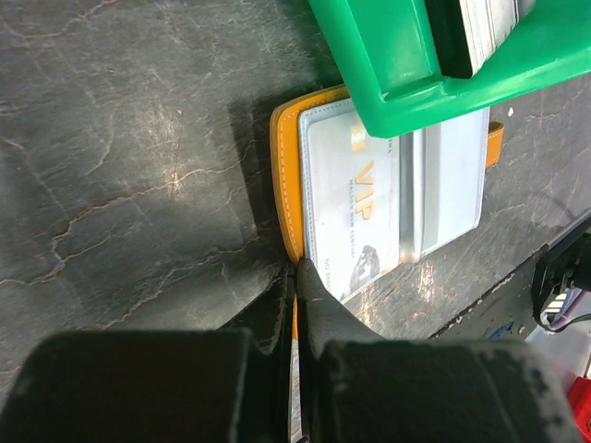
What distance separates the spot at pixel (542, 314) from the camera? Measure in cm. Just the number.
40.5
camera to the spot at pixel (197, 62) distance pls
Measure in cm. Just the number.
11.1
Work out whether the spot at pixel (135, 224) or the spot at pixel (338, 245) is the more distant one.
spot at pixel (338, 245)
Which has more distance from the camera: the spot at pixel (464, 32) or the spot at pixel (205, 271)?
spot at pixel (205, 271)
Give the depth of the spot at pixel (138, 222) relative to the camera. Measure in cm. Just the number.
11.4
Between the spot at pixel (197, 62) and the spot at pixel (542, 314), how far is it? Measure in cm. Just the number.
45.1
